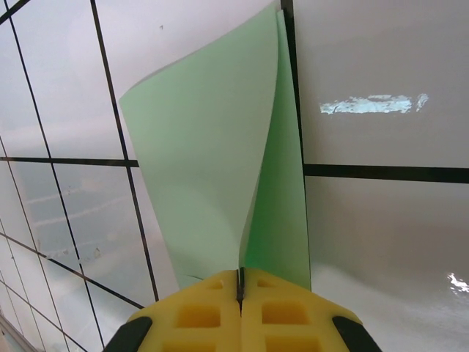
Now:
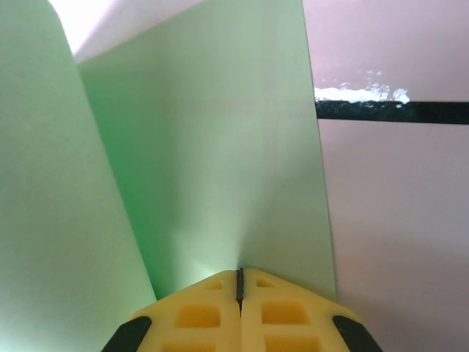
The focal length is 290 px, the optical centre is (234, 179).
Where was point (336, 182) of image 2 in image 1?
[352, 222]
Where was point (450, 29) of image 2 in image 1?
[418, 122]
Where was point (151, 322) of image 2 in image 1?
on the gripper
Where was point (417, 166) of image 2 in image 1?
[409, 209]
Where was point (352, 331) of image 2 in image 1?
on the gripper
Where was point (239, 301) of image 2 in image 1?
on the gripper
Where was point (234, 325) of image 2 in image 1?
on the gripper
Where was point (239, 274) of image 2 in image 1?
on the gripper
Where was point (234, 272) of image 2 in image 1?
on the gripper
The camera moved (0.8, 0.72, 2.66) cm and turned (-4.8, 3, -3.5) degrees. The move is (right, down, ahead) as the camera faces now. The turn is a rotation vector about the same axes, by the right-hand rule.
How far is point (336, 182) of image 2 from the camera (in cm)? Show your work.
Match in image 1: (352, 222)
Lens distortion: small
Without the rotation = (352, 222) rotated by (4.8, -3, 3.5) degrees = (332, 203)
Shift in y = 203 − 182 = 21 px
Pixels from centre = 203 − 179 = 24 px
Depth = (focal length × move down − pixels from centre × move ahead) / shift = (290 × 0.72 − 24 × 2.66) / 21 = (208.8 − 63.84) / 21 = 144.96 / 21 = 6.9 cm
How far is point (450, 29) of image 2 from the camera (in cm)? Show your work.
Match in image 1: (418, 122)
Lens distortion: small
Without the rotation = (418, 122) rotated by (4.8, -3, 3.5) degrees = (404, 109)
Shift in y = 109 − 29 = 80 px
Pixels from centre = 109 − 179 = -70 px
Depth = (focal length × move down − pixels from centre × move ahead) / shift = (290 × 0.72 − (-70) × 2.66) / 80 = (208.8 − (-186.2)) / 80 = 395 / 80 = 4.9 cm
